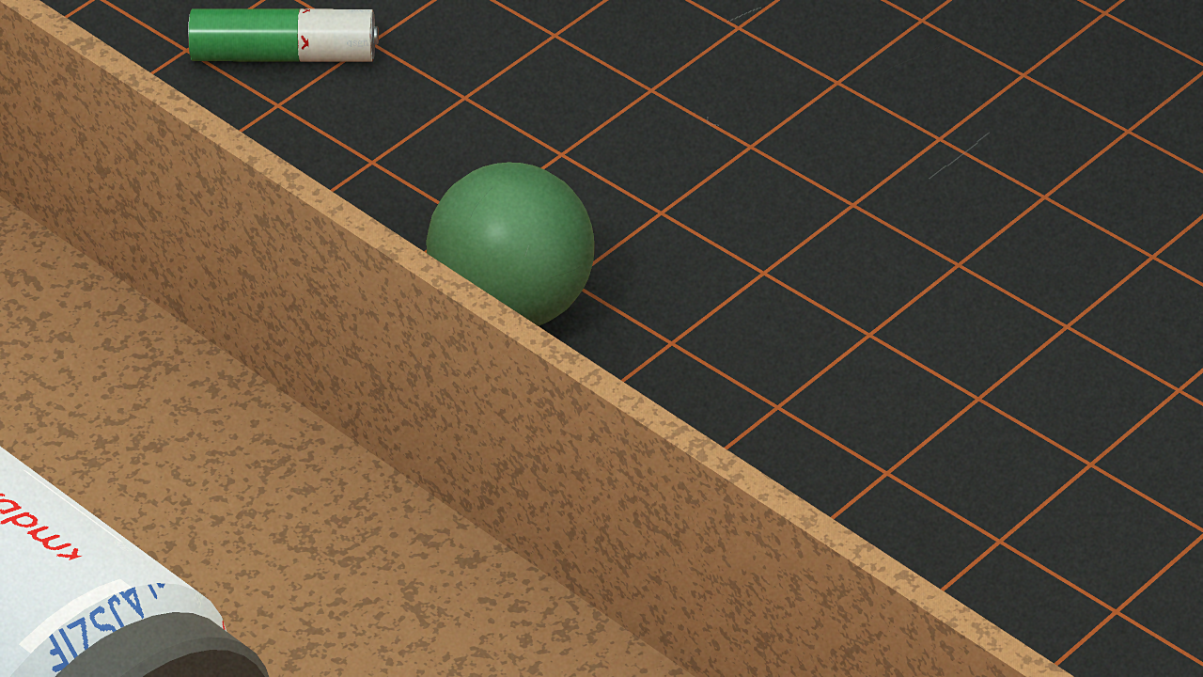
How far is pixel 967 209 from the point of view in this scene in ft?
4.045

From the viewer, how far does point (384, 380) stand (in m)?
1.141

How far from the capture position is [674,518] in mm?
1077

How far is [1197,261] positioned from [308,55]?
24.9cm

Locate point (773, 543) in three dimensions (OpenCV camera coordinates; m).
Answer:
(0.039, 0.046, 1.052)

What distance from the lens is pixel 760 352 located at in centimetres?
119.4

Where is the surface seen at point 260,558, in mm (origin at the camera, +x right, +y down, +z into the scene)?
(-83, 53, 1138)

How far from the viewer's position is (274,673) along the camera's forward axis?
1.110 m

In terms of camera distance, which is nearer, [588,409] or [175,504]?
[588,409]

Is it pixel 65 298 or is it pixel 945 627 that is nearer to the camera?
pixel 945 627

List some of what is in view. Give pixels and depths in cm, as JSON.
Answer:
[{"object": "ball", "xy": [516, 238], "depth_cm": 117.1}]

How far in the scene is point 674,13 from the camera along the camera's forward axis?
129.5cm

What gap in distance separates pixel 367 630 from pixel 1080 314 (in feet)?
0.693

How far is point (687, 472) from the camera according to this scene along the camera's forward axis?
1.063 m

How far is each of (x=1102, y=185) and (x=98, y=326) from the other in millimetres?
267

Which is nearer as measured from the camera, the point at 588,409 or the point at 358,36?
the point at 588,409

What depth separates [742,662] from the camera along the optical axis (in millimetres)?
1088

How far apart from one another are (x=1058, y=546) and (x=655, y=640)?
105 mm
